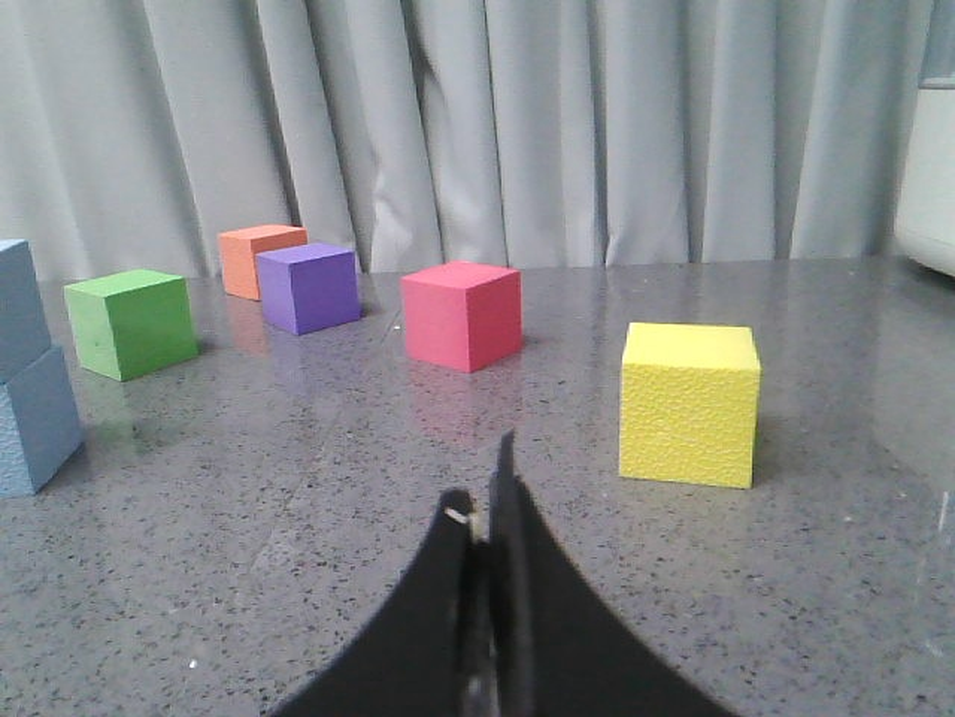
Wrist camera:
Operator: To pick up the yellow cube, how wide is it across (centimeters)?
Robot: 5.9 cm.
